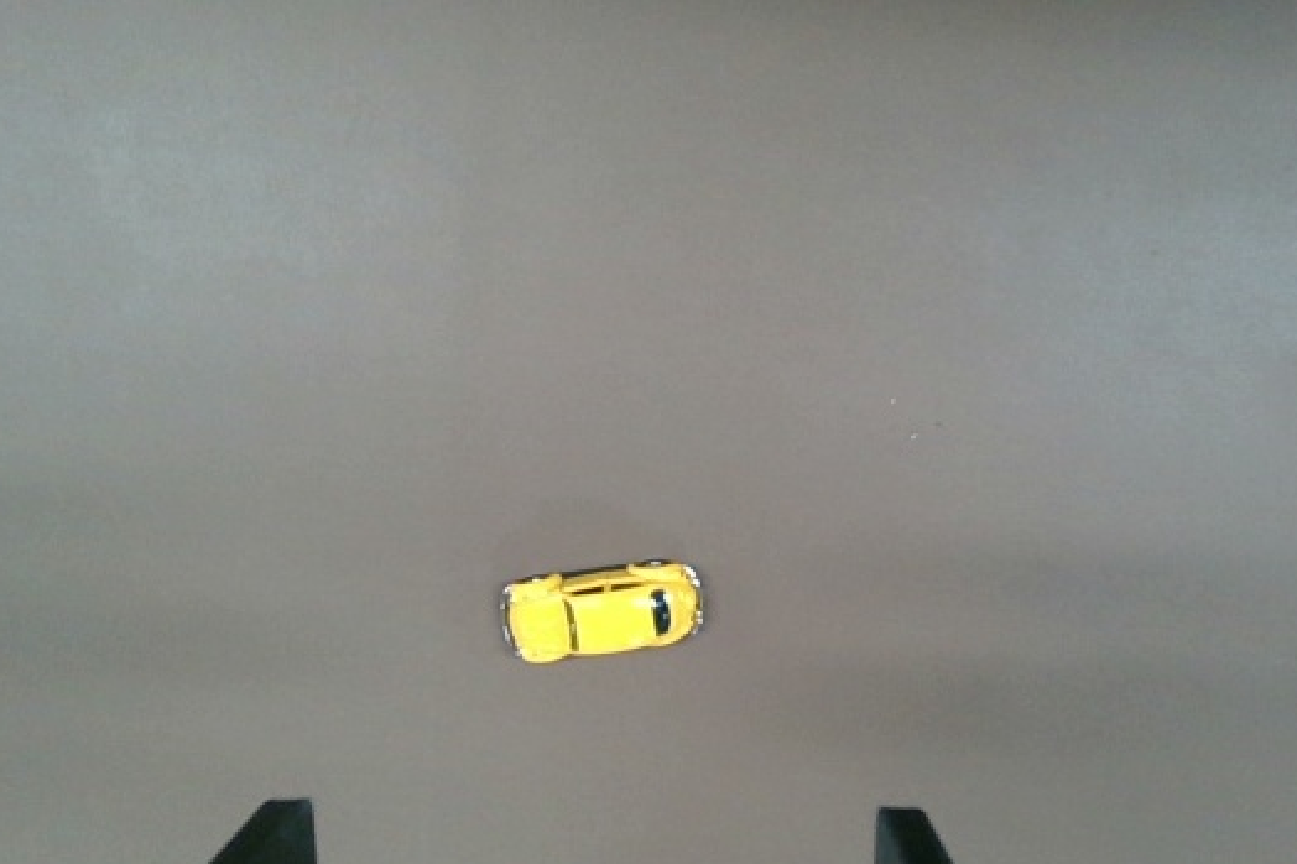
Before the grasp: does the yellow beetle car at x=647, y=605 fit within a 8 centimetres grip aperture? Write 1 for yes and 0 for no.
1
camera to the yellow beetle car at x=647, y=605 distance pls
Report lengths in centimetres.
Roughly 52.0 centimetres from the viewpoint.
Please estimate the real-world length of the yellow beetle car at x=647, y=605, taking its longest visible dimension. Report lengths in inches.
I'd say 4.4 inches.
